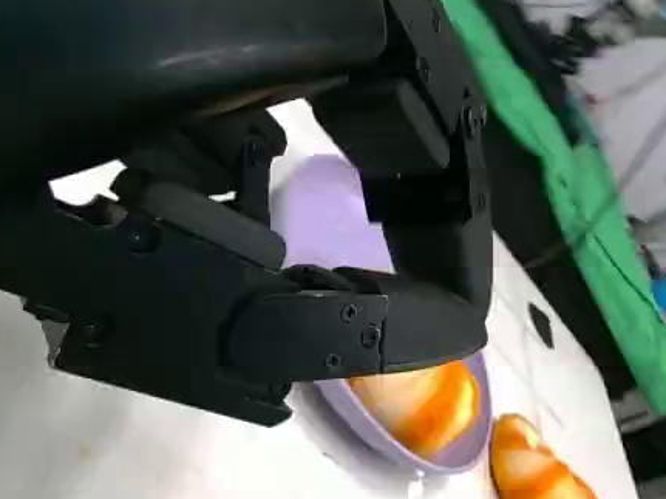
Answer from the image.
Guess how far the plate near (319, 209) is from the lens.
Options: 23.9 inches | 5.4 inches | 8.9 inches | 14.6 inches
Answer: 14.6 inches
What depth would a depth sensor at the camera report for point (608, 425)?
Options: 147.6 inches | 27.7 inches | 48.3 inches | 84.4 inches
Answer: 27.7 inches
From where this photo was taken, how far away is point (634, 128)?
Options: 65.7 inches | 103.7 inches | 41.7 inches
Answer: 65.7 inches
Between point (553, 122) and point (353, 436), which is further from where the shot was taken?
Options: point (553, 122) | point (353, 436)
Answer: point (553, 122)
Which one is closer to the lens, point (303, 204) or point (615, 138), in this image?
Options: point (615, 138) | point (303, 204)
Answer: point (303, 204)
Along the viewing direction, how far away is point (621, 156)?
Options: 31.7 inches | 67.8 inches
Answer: 67.8 inches
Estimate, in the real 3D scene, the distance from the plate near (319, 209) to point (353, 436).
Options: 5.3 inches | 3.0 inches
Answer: 5.3 inches
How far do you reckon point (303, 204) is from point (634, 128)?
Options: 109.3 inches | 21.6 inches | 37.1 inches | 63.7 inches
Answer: 63.7 inches
